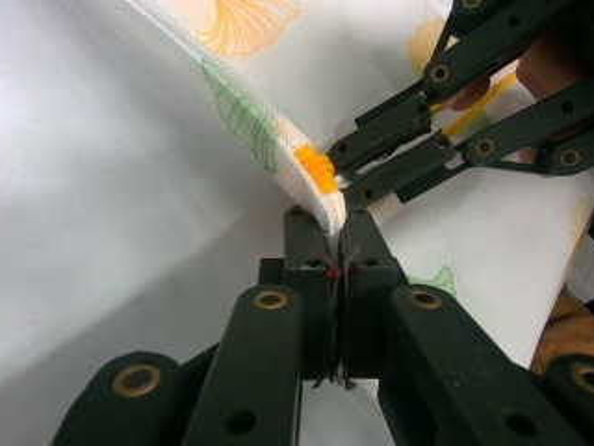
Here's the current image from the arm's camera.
[request] Pick the farther one: the spot at pixel (377, 236) or the spot at pixel (65, 197).
[reply] the spot at pixel (65, 197)
[request] Pick the farther one: the spot at pixel (84, 112) or the spot at pixel (309, 223).
[reply] the spot at pixel (84, 112)
[request] Pick the farther one: the spot at pixel (414, 97) or the spot at pixel (77, 203).
[reply] the spot at pixel (414, 97)
[request] Depth to the spot at pixel (106, 320), please. Give it in mm. No need to be exact.
[reply] 115 mm
[request] How far is the spot at pixel (309, 223) from the spot at pixel (414, 97)? Give it in mm. No need to be exact.
[reply] 81 mm
[request] What is the direct line distance between the spot at pixel (65, 197) and the spot at pixel (106, 320)? Give it in mm. No need to be exact.
[reply] 39 mm
